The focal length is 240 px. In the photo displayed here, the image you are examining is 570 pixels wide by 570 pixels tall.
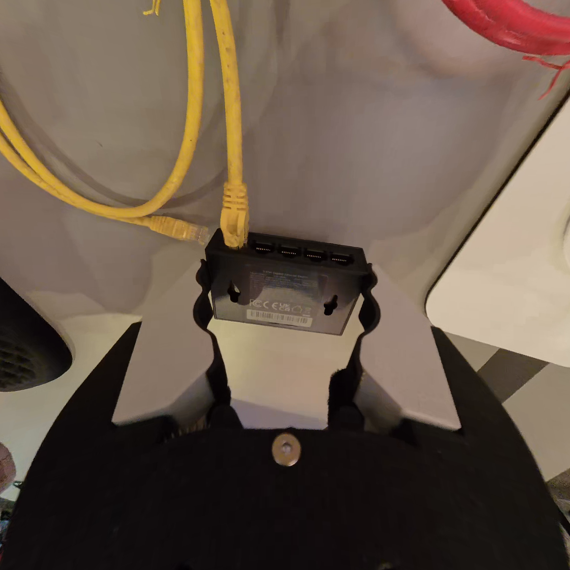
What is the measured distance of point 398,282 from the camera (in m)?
0.178

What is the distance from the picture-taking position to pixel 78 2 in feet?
0.387

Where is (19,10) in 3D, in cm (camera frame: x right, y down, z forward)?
(-13.4, -13.8, 12.1)

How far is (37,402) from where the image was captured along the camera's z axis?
0.935ft

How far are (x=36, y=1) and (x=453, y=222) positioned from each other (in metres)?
0.256

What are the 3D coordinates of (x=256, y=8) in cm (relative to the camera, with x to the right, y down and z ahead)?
(-1.3, -13.2, 11.5)

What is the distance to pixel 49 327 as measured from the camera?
223 millimetres

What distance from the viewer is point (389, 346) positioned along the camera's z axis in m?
0.079

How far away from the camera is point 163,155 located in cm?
14.8

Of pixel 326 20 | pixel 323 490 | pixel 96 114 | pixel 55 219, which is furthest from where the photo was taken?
pixel 55 219

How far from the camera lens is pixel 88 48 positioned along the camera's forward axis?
126mm

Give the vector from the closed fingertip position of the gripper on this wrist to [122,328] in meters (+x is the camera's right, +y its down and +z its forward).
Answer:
(-0.151, 0.055, 0.068)

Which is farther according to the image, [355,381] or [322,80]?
[322,80]

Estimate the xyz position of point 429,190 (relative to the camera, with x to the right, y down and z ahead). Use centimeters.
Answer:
(8.9, -5.8, 14.7)

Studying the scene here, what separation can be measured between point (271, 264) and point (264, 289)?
0.055 ft

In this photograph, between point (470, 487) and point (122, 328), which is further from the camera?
point (122, 328)

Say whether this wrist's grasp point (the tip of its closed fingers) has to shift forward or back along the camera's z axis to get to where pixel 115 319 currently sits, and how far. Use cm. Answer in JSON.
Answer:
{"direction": "forward", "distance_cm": 6.4}

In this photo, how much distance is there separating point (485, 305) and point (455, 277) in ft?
0.120

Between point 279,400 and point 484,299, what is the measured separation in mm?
204

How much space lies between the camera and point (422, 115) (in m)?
0.130

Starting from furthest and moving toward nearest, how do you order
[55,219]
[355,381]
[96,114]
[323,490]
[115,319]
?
[115,319] > [55,219] > [96,114] > [355,381] > [323,490]

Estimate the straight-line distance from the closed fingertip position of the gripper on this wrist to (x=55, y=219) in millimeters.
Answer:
172

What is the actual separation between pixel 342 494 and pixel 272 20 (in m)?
0.182

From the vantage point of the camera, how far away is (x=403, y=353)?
76mm

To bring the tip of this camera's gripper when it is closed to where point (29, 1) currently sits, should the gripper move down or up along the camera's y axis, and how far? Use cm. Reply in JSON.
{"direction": "up", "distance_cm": 12.6}

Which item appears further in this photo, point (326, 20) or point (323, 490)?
point (326, 20)

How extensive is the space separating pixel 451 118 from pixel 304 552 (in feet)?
0.599
